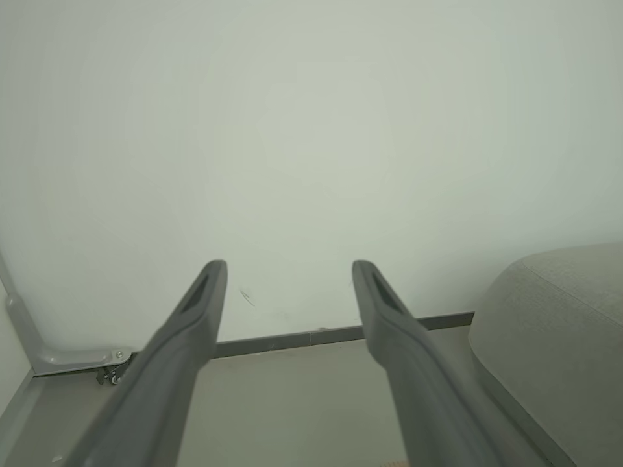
[request] Estimate the camera's range to the spot at pixel (168, 131). (in centimeters)
[reply] 61.1
[request] Now find how far the spot at pixel (168, 131) is from the spot at pixel (124, 290). (in centimeters)
[reply] 38.5
[request] What's the camera's distance to the spot at pixel (107, 136)? (in centimeters)
[reply] 59.3
[request] Tell me how far into the scene the spot at pixel (228, 406) sits, measured from the camera. (in centimeters)
[reply] 69.4
[request] Depth to the spot at pixel (549, 143), please. (in centimeters)
[reply] 76.9
[request] Let me know the depth of the spot at pixel (124, 290). (in centimeters)
[reply] 71.4
